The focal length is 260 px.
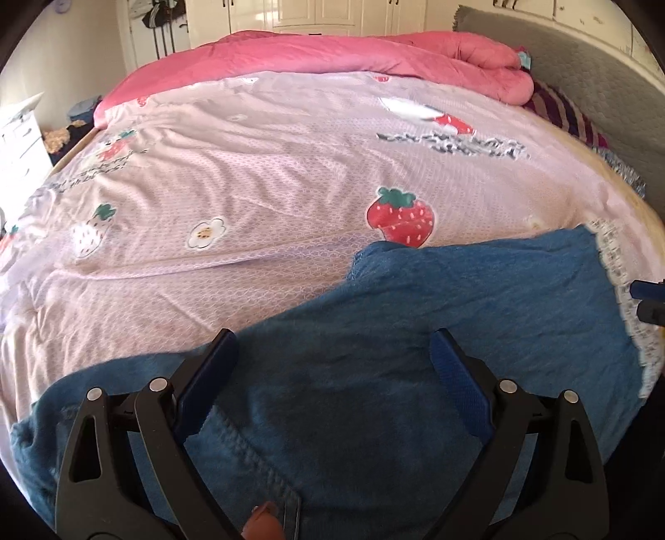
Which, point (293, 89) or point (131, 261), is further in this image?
point (293, 89)

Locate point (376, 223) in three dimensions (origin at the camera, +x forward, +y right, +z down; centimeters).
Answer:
(18.8, 3.3, -3.1)

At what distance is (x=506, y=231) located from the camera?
187 mm

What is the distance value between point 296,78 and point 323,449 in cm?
60.5

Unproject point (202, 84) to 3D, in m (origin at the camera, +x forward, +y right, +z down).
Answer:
(0.426, -0.300, -0.417)

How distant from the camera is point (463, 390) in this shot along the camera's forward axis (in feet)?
0.247

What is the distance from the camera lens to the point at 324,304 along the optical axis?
119mm

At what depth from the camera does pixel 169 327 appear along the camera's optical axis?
0.127m

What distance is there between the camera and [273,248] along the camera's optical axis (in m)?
0.168

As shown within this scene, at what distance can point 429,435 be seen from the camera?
8.7cm

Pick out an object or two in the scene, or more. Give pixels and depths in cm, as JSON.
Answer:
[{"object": "pale lilac bedsheet", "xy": [258, 166], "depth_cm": 23.0}, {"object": "pink quilt", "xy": [333, 54], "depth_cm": 46.9}]

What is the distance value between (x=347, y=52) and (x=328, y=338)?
2.189ft

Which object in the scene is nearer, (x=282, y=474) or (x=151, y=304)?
(x=282, y=474)

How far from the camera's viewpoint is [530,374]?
99 mm

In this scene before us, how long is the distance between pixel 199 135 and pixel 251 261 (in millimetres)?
253

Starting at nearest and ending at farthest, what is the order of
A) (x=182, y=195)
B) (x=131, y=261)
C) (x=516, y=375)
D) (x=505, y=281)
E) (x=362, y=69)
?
1. (x=516, y=375)
2. (x=505, y=281)
3. (x=131, y=261)
4. (x=182, y=195)
5. (x=362, y=69)

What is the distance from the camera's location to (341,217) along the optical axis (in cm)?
19.2

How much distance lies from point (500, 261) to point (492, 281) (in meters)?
0.018
